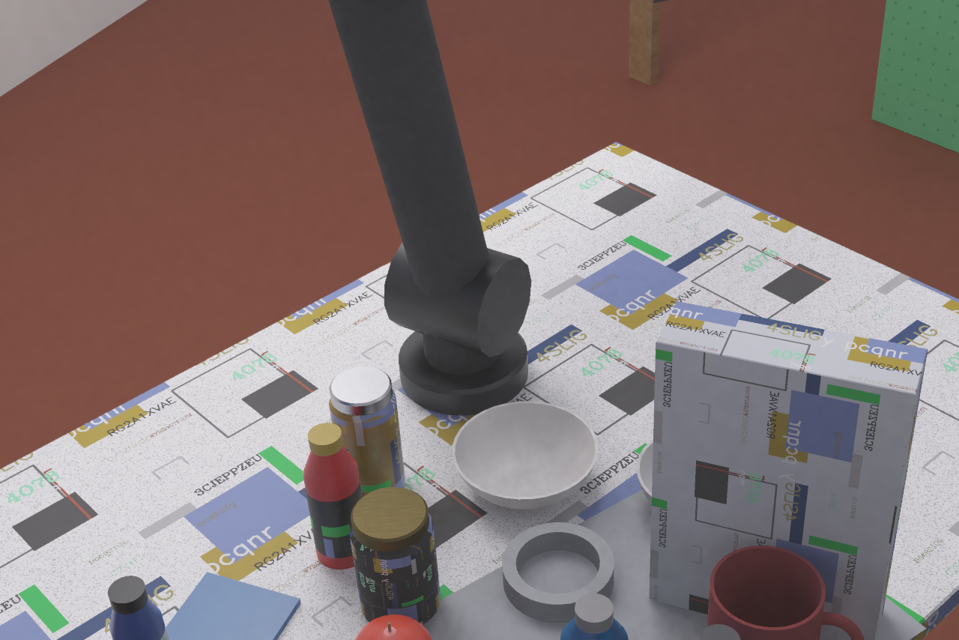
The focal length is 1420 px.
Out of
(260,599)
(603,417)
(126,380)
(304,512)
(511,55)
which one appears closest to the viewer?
(260,599)

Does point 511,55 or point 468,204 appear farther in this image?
point 511,55

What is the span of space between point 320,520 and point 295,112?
2.91 m

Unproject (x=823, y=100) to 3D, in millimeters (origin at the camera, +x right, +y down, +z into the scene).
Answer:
(959, -614, 3963)

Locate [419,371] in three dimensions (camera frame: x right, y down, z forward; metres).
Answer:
(-0.064, 0.054, 1.500)

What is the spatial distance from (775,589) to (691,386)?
20.6 centimetres

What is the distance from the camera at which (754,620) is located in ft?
3.98

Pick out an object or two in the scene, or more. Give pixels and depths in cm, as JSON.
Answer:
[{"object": "bottle", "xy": [331, 494], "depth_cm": 126.7}, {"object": "box", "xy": [779, 454], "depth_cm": 111.6}]

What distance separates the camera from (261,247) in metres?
3.51

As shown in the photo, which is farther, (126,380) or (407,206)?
(126,380)

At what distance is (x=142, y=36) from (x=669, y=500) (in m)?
3.73

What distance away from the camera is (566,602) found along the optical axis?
124.4cm

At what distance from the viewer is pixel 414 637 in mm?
1172

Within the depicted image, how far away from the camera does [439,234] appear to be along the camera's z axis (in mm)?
1360

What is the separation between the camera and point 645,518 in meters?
1.35

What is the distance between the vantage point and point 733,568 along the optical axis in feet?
3.83

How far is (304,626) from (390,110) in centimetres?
46.6

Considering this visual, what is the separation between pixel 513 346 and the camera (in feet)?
5.00
